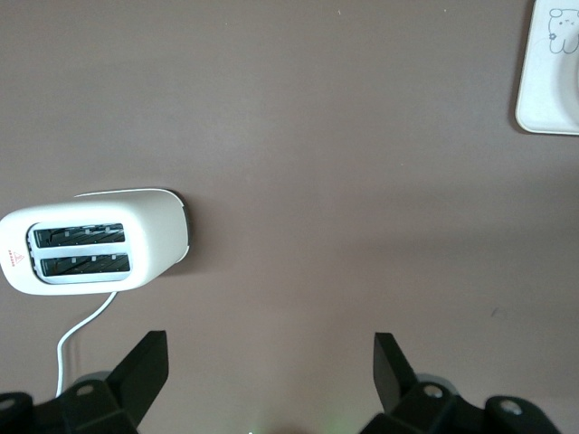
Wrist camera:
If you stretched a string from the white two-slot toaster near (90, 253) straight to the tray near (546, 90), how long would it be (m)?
0.727 metres.
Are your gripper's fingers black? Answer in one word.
Yes
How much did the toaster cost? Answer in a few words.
Can't tell from the photo.
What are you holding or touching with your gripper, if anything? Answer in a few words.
Nothing at all.
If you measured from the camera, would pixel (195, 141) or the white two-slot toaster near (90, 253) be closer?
The white two-slot toaster near (90, 253).
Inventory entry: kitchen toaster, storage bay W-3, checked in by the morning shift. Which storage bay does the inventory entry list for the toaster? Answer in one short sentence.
The entry lists storage bay W-3.
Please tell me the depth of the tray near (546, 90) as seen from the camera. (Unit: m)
0.547 metres.
